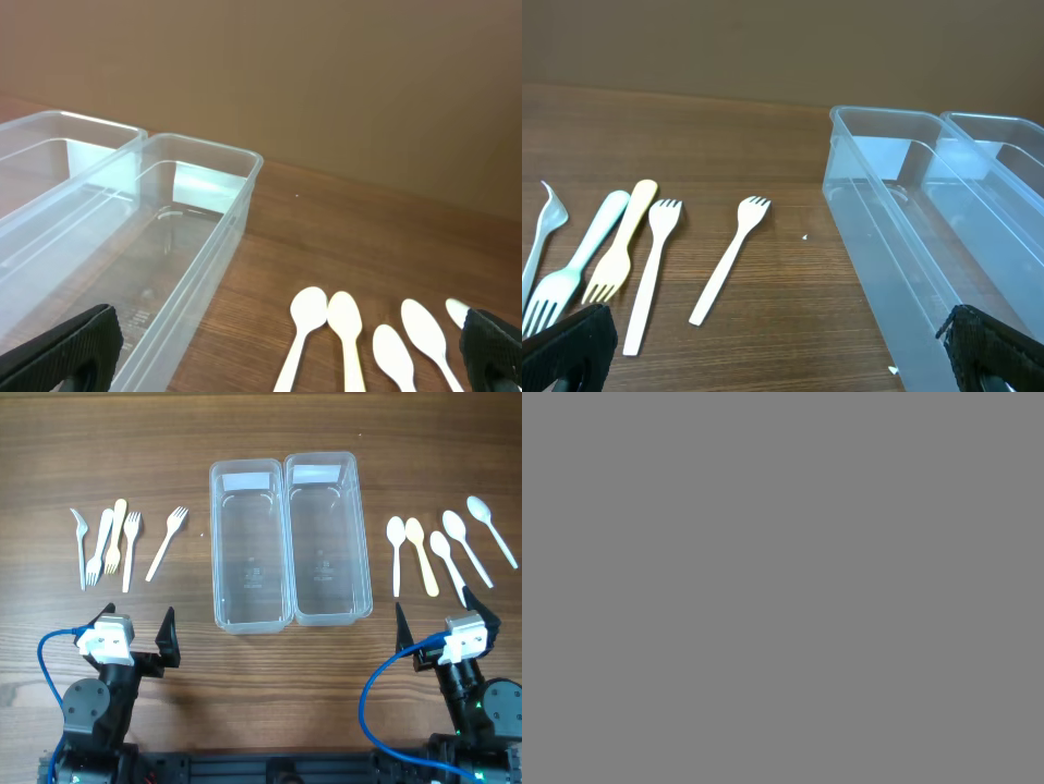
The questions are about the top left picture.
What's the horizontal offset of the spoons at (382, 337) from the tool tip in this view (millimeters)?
86 mm right.

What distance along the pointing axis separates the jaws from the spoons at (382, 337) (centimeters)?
17.5 cm.

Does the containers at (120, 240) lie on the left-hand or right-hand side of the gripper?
Left.

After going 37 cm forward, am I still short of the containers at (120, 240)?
No.

